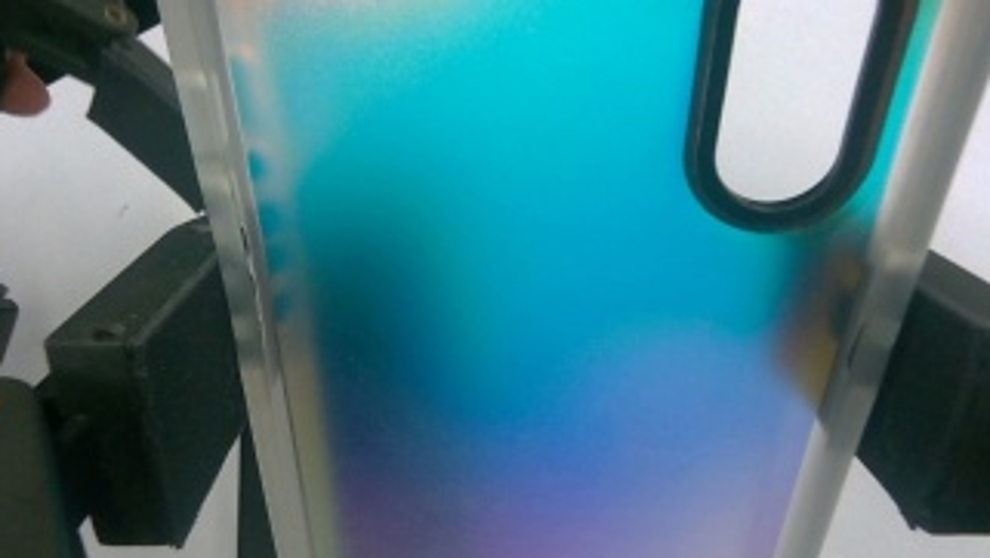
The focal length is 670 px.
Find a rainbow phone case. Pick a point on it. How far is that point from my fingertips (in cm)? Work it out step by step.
Where the fingertips would meet: pixel (526, 297), depth ≈ 11.2 cm
Rainbow phone case: pixel (553, 331), depth ≈ 8.4 cm
Ahead = object depth − fingertip depth = 8.4 − 11.2 = -2.8 cm
Right of the fingertips ≈ 0.1 cm
Down from the fingertips ≈ 0.3 cm
Straight-line distance = √(ahead² + right² + down²) = √((-2.8)² + 0.1² + 0.3²) = 2.8 cm
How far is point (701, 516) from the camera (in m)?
0.097
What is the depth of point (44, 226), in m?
0.346
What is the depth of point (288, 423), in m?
0.092
